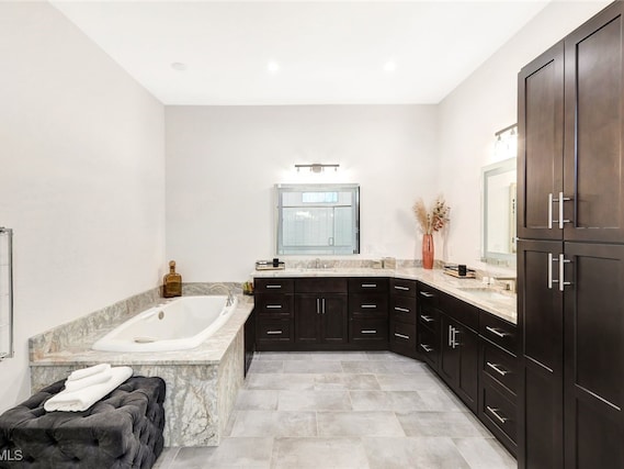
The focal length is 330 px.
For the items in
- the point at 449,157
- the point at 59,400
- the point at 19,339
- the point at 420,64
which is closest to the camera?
the point at 59,400

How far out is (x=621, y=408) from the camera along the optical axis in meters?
1.29

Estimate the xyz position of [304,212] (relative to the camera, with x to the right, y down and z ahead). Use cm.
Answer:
(-10, -28, 426)

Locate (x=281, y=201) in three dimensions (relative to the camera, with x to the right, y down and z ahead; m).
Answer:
(-0.40, -0.42, 4.24)

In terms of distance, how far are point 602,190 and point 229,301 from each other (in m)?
3.10

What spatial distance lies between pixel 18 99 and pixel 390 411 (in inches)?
130

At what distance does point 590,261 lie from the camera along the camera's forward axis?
1.43 meters

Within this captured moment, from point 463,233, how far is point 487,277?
701 mm

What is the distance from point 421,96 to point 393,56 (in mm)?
1142

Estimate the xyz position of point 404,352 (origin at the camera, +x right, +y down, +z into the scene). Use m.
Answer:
(1.01, 1.29, 3.74)

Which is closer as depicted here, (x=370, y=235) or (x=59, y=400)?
(x=59, y=400)

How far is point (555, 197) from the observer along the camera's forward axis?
62.4 inches

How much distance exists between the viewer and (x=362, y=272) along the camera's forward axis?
152 inches

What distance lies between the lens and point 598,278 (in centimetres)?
139

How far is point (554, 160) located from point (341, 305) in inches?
105

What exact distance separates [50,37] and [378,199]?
3.49m

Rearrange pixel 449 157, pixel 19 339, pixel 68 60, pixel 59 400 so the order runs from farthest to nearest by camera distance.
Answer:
1. pixel 449 157
2. pixel 68 60
3. pixel 19 339
4. pixel 59 400

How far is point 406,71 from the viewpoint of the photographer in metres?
3.38

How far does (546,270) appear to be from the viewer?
1647 millimetres

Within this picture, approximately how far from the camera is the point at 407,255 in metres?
4.34

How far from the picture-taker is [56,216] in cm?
226

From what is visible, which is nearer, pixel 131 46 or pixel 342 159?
pixel 131 46

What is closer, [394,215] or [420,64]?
[420,64]
